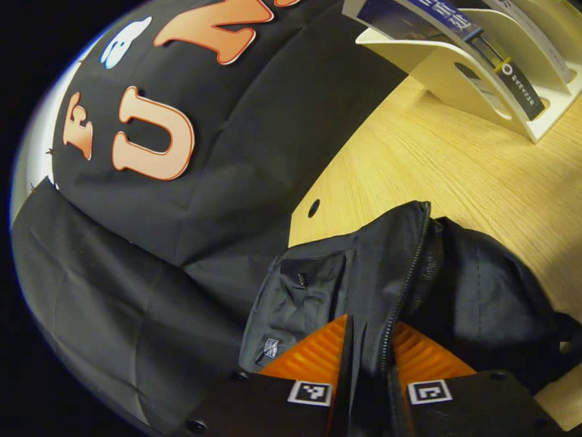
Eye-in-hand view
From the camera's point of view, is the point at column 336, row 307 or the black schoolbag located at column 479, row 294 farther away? the point at column 336, row 307
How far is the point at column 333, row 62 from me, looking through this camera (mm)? about 453 mm
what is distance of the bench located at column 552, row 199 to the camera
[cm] about 9.8 cm
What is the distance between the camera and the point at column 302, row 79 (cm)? about 49.1 cm
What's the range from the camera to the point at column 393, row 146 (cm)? about 37.1 cm
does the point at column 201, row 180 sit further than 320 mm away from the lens yes
